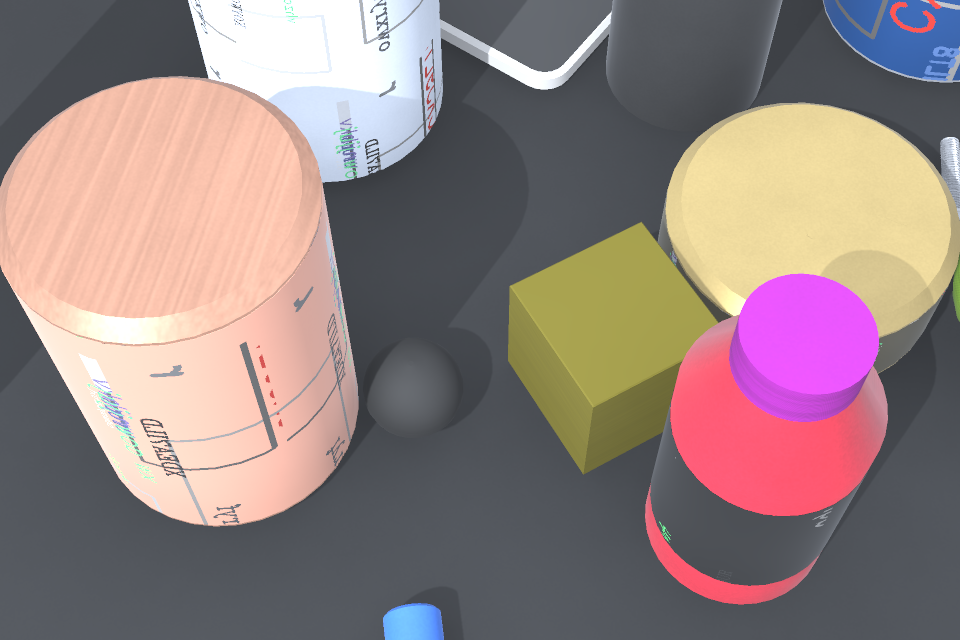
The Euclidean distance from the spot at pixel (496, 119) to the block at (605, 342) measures 0.12 m.
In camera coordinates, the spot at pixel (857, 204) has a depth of 0.40 m.
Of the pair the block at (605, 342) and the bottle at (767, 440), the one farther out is the block.
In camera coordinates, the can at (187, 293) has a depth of 0.29 m.
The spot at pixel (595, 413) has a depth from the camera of 0.36 m.
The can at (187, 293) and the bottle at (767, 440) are 0.13 m apart.
